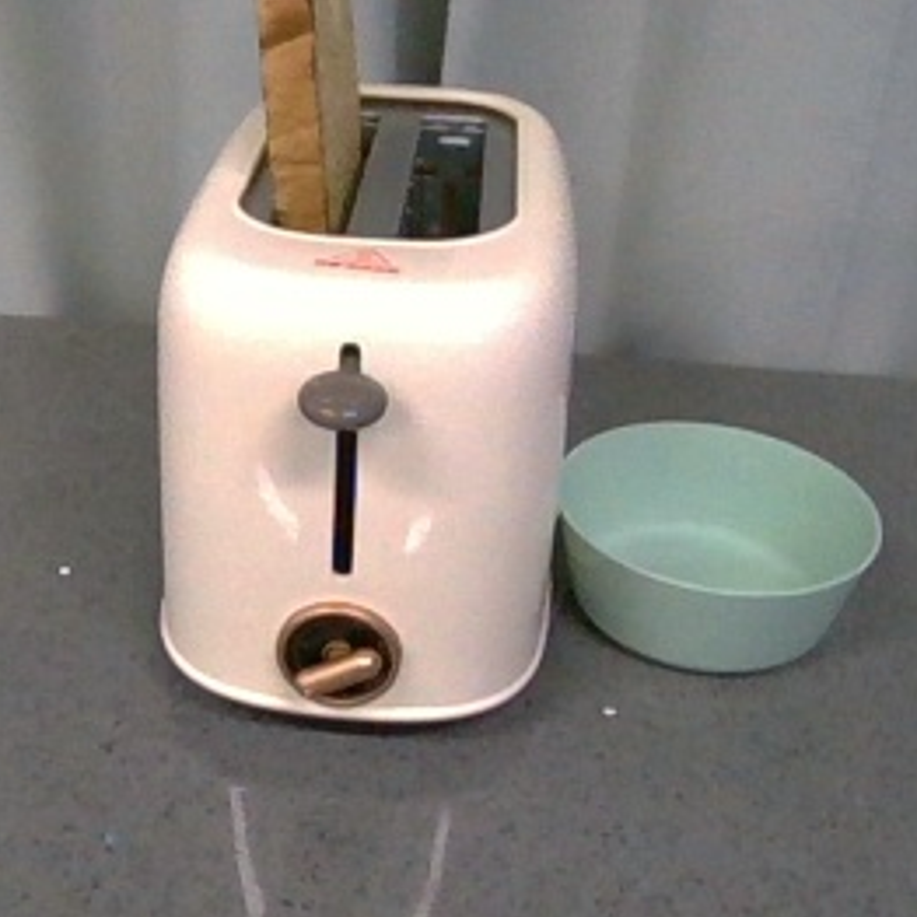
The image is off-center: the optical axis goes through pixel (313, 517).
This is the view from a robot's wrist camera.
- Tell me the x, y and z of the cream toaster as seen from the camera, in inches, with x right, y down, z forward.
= (0.6, -1.4, 14.8)
